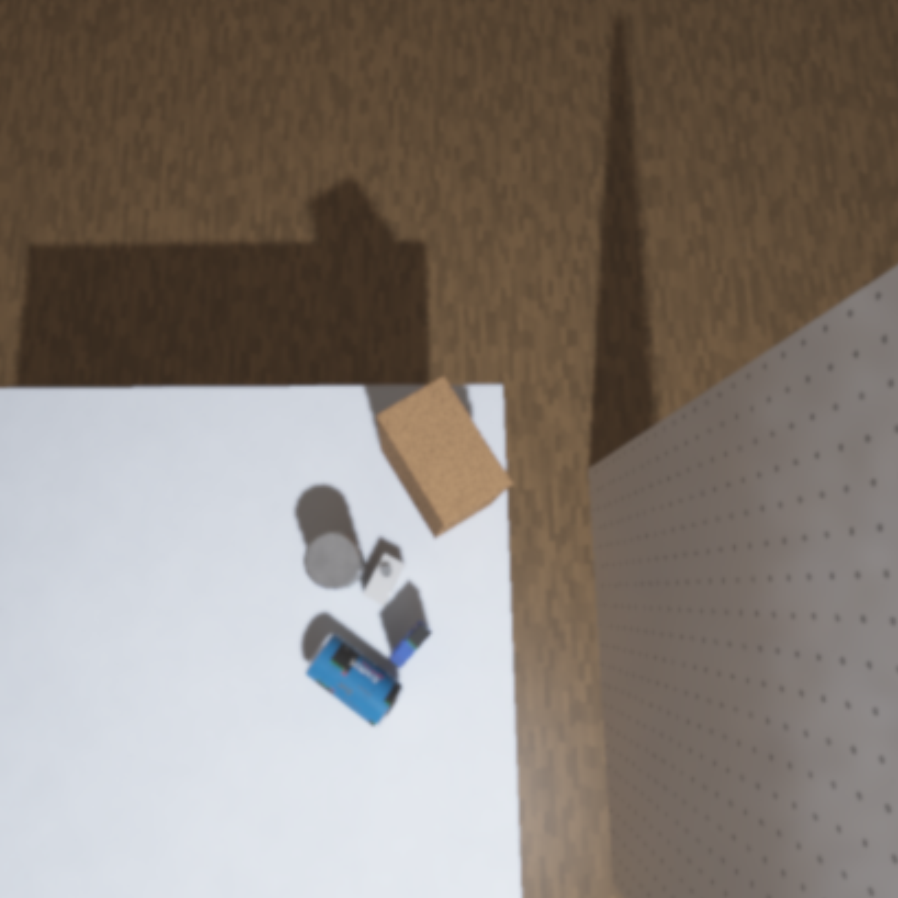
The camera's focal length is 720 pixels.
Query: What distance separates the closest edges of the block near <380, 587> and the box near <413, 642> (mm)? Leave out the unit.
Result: 49
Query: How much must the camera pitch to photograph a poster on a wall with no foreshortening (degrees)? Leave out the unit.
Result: 78
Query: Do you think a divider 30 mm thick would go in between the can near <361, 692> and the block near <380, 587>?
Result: Yes.
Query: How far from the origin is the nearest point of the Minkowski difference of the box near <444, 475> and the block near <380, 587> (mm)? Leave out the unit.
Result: 56
